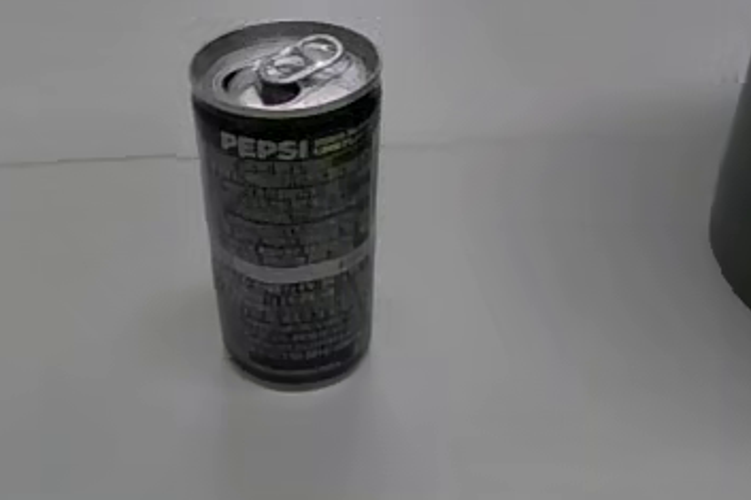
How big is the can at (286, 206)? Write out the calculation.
True span: about 11.3 cm
Opposite edges: (286, 22), (286, 386)
Apparent span = 386 - 22 = 364 px
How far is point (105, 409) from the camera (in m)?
0.28
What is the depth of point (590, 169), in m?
0.37
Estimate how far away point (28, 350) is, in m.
0.30
